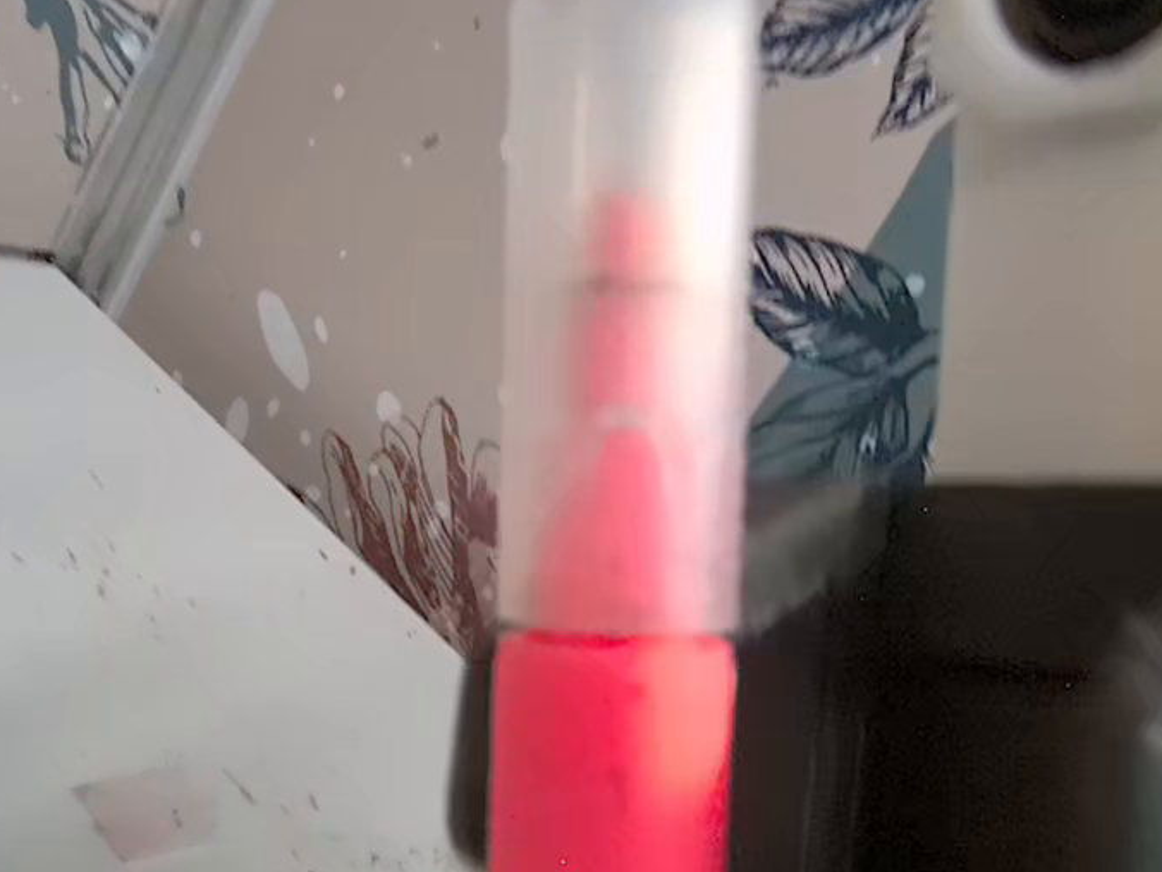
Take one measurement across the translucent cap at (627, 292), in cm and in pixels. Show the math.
Physical span ≈ 1.4 cm
Endpoints: (507, 290), (744, 295)
Apparent span = √((744 - 507)² + (295 - 290)²) = 237 px
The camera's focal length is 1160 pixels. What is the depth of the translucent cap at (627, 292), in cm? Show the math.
Distance = focal length · physical span / apparent span = 1160 · 1.4 / 237 = 6.9 cm
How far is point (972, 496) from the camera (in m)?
0.137
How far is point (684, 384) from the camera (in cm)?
6.5
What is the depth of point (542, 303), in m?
0.066
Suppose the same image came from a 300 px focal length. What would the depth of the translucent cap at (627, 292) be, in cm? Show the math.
Distance = focal length · physical span / apparent span = 300 · 1.4 / 237 = 1.8 cm
